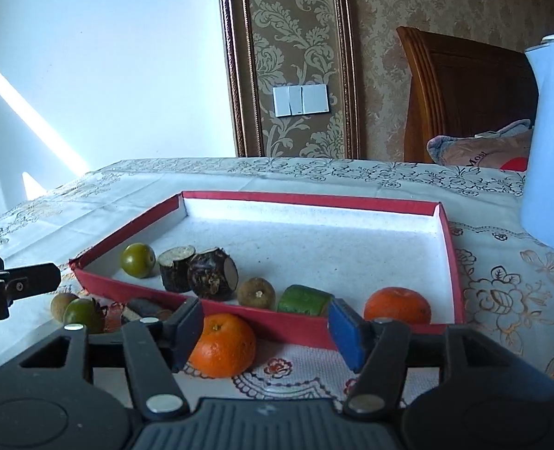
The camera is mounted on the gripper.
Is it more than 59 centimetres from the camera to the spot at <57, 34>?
Yes.

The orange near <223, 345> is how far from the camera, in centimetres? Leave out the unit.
19.1

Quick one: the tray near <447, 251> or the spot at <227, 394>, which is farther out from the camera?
tray near <447, 251>

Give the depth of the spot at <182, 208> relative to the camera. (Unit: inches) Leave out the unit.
17.0

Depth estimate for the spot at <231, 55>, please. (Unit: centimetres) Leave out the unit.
87.9

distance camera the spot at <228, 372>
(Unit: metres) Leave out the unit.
0.191

